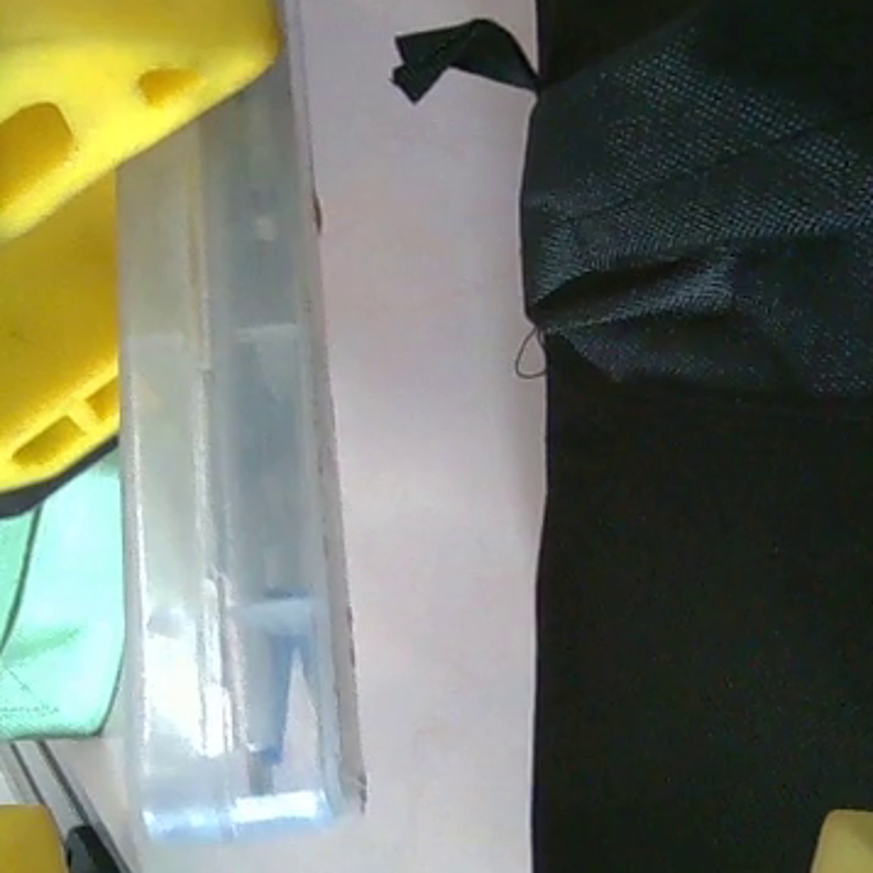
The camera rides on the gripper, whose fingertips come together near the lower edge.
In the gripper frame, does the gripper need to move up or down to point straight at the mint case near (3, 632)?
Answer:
Down.
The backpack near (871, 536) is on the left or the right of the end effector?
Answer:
Right.
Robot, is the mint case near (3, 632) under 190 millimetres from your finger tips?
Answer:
No.
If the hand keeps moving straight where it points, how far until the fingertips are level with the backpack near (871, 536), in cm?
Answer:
6.4 centimetres.
